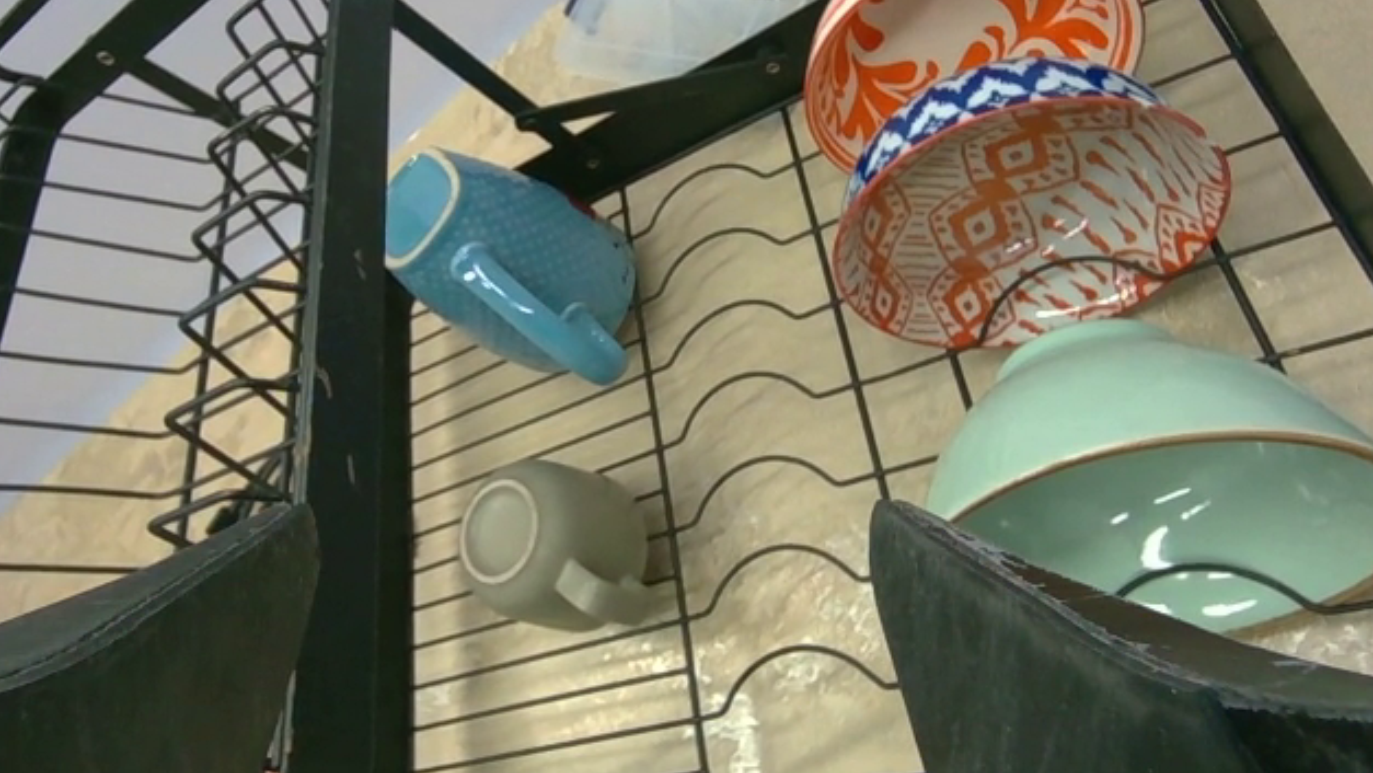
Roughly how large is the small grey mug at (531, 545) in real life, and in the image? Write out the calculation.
Actual size ≈ 7.2 cm
Opposite edges: (460, 545), (644, 545)
Size in the image = 644 − 460 = 184 px
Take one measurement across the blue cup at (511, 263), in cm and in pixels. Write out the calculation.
Actual size ≈ 7.2 cm
Opposite edges: (478, 340), (546, 186)
Size in the image = √((546 − 478)² + (340 − 186)²) = 168 px
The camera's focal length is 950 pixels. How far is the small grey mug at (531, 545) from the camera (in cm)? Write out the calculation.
Depth = focal length × actual size ÷ size in the image = 950 × 7.2 ÷ 184 = 37.2 cm
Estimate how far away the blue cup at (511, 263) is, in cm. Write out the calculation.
Depth = focal length × actual size ÷ size in the image = 950 × 7.2 ÷ 168 = 40.7 cm
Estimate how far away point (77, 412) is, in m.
0.763
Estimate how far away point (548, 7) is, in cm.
60.1
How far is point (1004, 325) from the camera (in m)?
0.336
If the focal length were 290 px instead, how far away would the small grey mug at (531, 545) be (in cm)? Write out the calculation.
Depth = focal length × actual size ÷ size in the image = 290 × 7.2 ÷ 184 = 11.3 cm
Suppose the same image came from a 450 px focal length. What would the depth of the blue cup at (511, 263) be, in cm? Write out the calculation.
Depth = focal length × actual size ÷ size in the image = 450 × 7.2 ÷ 168 = 19.3 cm
